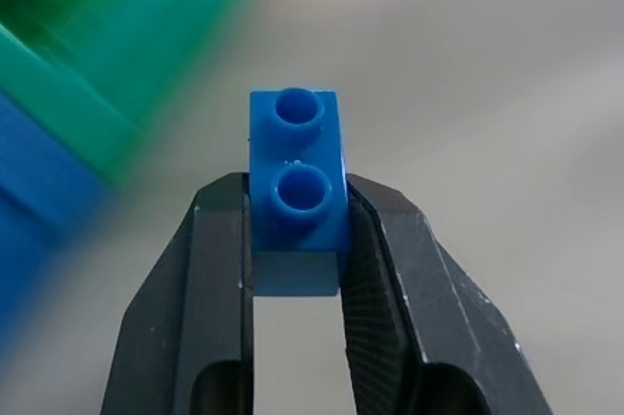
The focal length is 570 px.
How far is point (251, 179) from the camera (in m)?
0.089
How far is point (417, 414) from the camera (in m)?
0.062
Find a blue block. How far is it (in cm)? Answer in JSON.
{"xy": [296, 185], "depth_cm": 8.6}
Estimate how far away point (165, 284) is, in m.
0.069
